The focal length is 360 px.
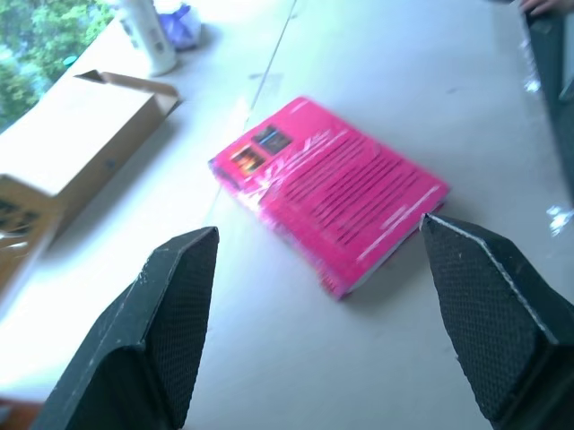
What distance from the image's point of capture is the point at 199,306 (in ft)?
0.270

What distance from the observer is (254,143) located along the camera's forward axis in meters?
0.401

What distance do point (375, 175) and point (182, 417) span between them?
0.316 m

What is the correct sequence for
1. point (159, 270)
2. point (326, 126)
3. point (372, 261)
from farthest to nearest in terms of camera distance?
point (326, 126) → point (372, 261) → point (159, 270)

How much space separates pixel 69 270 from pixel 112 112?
8.18 inches

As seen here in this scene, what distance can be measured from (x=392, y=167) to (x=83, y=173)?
33.8 cm

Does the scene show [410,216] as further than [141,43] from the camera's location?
No

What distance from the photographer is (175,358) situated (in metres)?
0.067

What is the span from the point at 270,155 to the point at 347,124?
0.095m

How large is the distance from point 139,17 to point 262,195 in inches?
13.76

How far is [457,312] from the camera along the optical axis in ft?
0.273

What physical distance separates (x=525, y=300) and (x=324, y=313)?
9.49 inches

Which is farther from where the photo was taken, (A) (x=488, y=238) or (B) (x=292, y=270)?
(B) (x=292, y=270)

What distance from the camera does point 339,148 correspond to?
1.251 feet

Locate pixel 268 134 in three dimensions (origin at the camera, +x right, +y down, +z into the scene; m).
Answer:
(-0.021, -0.094, 0.406)

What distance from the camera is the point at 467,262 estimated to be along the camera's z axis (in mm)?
79

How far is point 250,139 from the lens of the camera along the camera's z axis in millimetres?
406

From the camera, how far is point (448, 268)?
0.089m

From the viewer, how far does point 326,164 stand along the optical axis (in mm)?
370

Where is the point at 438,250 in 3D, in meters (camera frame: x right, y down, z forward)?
(0.041, 0.009, 0.096)

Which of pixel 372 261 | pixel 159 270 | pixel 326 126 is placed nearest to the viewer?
pixel 159 270

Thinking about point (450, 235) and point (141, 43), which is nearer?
point (450, 235)

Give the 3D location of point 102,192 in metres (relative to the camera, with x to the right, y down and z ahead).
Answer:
(-0.220, -0.029, 0.420)
